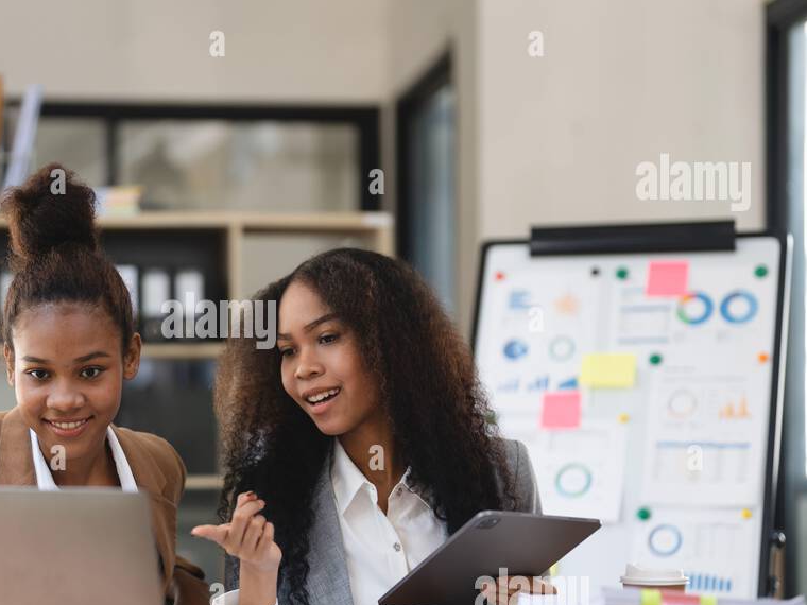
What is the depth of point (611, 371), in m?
3.287
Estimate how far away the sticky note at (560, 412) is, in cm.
331.4
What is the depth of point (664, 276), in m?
3.268
